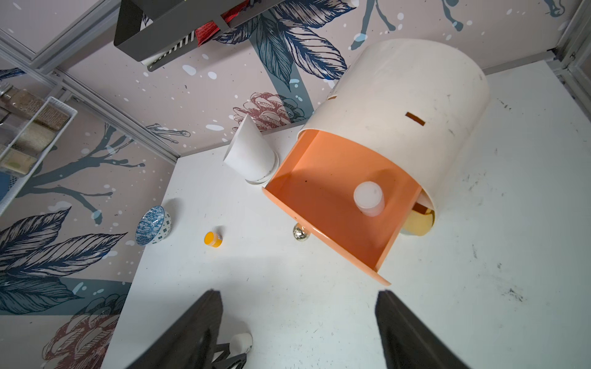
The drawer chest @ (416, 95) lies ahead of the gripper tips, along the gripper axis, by 8in.
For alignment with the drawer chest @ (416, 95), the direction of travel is right.
